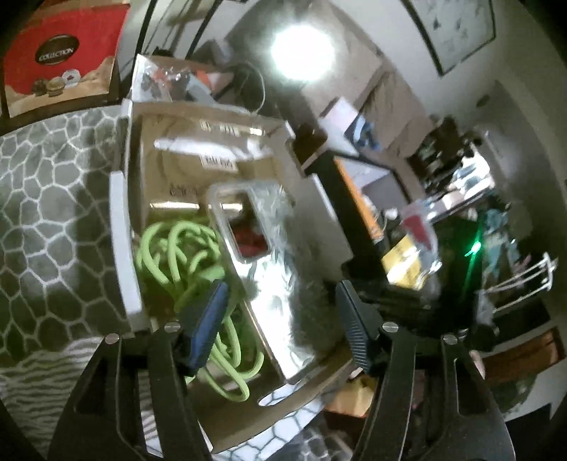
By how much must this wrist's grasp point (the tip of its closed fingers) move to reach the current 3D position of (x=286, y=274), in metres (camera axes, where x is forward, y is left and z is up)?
(0.034, -0.004, 0.000)

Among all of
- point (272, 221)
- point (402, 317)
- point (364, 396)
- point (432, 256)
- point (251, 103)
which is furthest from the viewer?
point (364, 396)

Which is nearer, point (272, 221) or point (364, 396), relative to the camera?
point (272, 221)

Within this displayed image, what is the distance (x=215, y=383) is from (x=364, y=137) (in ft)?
3.886

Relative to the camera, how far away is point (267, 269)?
155 millimetres

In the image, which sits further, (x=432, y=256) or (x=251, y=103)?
(x=251, y=103)

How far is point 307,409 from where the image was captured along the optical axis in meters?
0.162

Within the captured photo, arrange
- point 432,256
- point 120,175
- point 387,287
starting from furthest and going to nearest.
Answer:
1. point 432,256
2. point 387,287
3. point 120,175

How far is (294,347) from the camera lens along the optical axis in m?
0.147

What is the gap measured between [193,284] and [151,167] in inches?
3.20

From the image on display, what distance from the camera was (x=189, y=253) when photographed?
0.445 ft

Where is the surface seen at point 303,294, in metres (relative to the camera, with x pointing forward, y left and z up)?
(0.170, -0.018, -0.052)

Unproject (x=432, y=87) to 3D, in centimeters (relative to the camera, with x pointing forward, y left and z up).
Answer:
(140.2, -144.3, 135.5)

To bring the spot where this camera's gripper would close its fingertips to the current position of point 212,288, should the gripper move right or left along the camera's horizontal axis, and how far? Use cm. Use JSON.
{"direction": "left", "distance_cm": 3.4}

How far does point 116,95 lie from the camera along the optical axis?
356 mm

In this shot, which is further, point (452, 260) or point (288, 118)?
point (288, 118)

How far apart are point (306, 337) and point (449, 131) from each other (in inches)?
120.88

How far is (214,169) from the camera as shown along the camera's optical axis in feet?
0.493

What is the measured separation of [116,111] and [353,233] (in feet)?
1.092

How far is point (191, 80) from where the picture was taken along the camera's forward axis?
1.505 feet

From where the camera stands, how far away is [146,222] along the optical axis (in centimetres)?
12.6

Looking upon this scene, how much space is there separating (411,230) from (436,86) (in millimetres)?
2074

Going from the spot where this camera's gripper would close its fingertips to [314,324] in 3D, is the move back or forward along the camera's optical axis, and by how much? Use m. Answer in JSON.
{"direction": "forward", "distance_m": 0.036}

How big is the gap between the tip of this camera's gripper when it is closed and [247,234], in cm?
4.6

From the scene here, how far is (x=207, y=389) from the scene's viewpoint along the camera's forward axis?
130 mm

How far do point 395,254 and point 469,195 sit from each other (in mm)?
3576

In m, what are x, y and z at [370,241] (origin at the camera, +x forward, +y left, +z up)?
(0.260, -0.111, -0.015)
